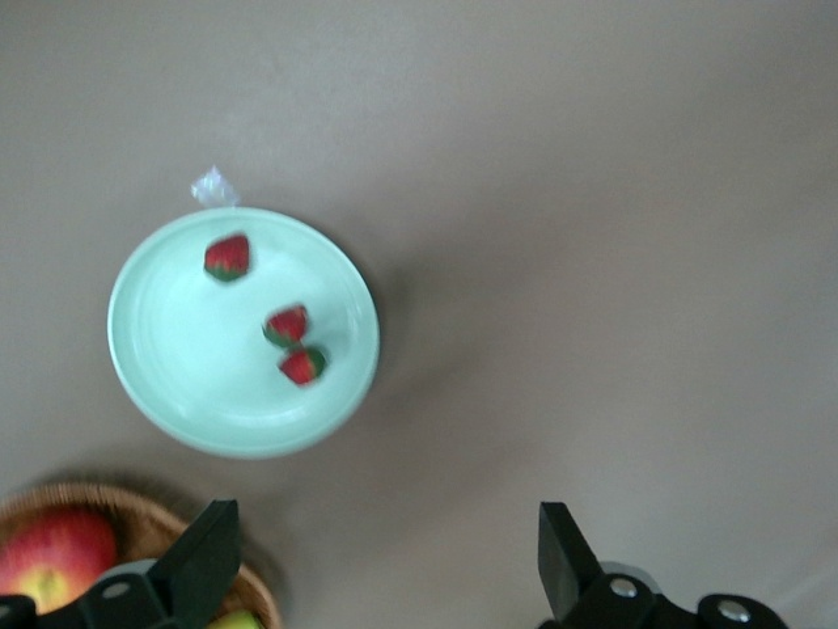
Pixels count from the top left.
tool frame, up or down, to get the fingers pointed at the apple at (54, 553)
You'd move down.
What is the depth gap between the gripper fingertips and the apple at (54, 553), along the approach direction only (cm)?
Estimated 20cm.
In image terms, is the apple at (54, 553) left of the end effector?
yes
